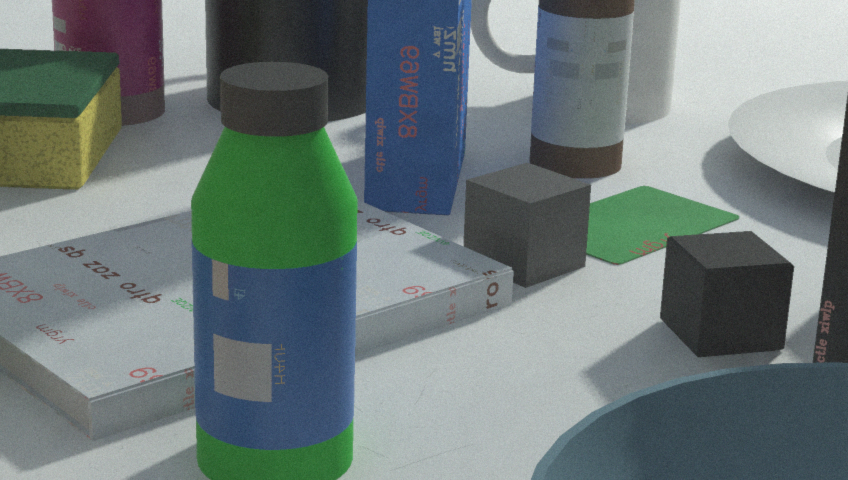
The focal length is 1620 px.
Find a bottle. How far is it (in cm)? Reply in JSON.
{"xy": [274, 284], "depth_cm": 44.8}
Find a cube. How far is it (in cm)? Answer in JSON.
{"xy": [726, 293], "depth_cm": 56.2}
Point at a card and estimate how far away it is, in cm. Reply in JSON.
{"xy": [646, 223], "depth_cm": 69.2}
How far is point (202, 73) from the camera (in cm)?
89.6
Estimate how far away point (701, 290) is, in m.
0.56
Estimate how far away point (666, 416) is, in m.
0.44
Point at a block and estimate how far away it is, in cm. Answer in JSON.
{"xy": [528, 221], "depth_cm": 61.4}
